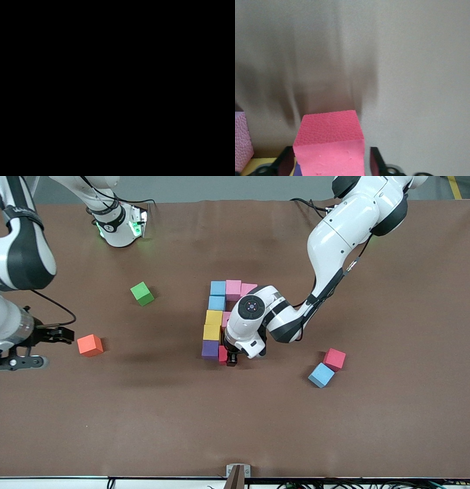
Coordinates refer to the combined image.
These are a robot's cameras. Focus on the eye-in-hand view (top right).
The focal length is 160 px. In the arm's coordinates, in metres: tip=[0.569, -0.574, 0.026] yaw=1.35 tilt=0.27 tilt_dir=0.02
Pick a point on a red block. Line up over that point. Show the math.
Red block: pixel (330, 151)
Where the gripper would land: (331, 158)
Gap right in the image ≈ 0.000 m
Gap up in the image ≈ 0.031 m
Image right, in the arm's axes = (cos(yaw), sin(yaw)) = (cos(1.35), sin(1.35)) = (0.219, 0.976)
Image up, in the arm's axes = (-sin(yaw), cos(yaw)) = (-0.976, 0.219)
Move = gap right × image right + gap up × image up = 0.000 × (0.219, 0.976) + 0.031 × (-0.976, 0.219) = (-0.030, 0.007) m
Target = tip + move = (0.569, -0.574) + (-0.030, 0.007) = (0.539, -0.567) m
Length of the move = √((-0.030)² + 0.007²) = 0.031 m
Lined up already (within 0.02 m)? 0.031 ≥ 0.02, so no
